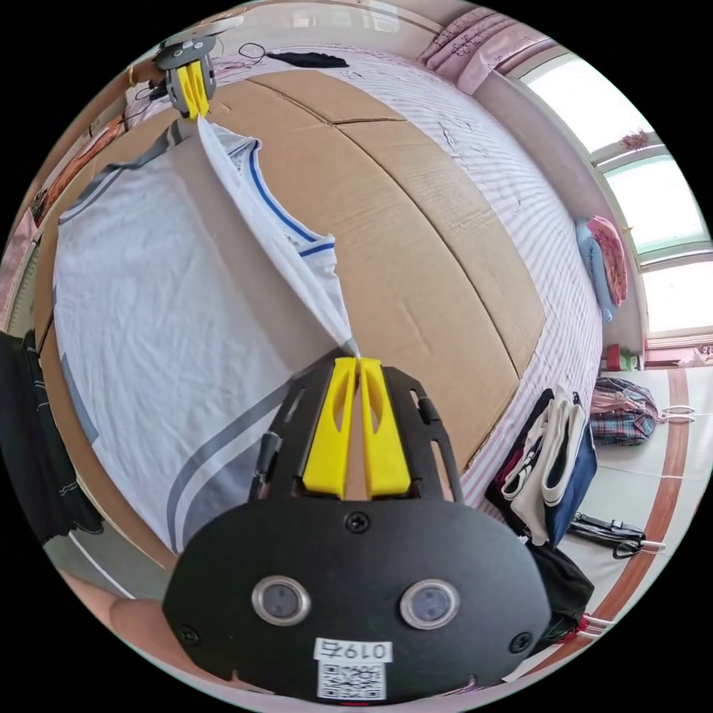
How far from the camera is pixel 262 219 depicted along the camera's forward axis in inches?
9.96

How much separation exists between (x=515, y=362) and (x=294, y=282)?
0.539 metres

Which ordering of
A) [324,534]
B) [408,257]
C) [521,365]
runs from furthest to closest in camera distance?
1. [521,365]
2. [408,257]
3. [324,534]

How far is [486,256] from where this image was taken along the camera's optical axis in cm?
42.4

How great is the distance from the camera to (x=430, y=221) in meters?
0.370

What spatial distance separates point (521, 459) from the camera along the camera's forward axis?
42.2 centimetres

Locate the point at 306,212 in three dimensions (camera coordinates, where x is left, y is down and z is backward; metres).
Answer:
(0.085, -0.242, -0.285)

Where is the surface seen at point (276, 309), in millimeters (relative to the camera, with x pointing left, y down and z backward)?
(111, -71, -267)

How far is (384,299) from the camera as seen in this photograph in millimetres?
321

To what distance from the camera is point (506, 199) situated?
0.564 meters

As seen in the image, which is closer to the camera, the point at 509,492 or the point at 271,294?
the point at 271,294

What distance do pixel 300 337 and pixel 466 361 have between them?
0.313 m

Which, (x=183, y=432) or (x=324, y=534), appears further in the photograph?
(x=183, y=432)

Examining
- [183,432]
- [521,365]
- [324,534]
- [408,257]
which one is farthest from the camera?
[521,365]

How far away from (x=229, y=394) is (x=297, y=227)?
26.4cm

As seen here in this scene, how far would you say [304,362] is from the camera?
0.906 feet

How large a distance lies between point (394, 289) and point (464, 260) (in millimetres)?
216

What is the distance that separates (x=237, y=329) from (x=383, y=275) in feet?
0.778

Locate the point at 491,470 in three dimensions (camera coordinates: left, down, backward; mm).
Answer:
(-353, 288, -441)

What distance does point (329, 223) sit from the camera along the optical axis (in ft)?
0.976

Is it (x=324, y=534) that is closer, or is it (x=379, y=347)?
(x=324, y=534)

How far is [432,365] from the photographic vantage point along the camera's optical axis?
351 millimetres

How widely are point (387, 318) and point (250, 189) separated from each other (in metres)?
0.322
